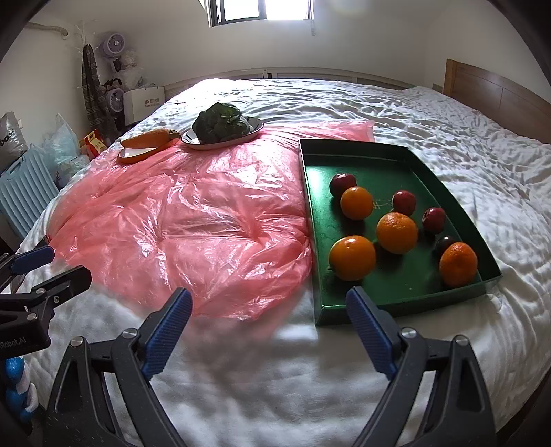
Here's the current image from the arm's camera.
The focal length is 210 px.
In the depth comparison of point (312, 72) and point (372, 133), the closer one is point (372, 133).
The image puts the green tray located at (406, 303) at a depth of 13 cm.
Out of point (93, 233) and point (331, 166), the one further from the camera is point (331, 166).
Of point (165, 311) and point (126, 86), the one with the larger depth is point (126, 86).
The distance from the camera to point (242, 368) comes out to 13 cm.
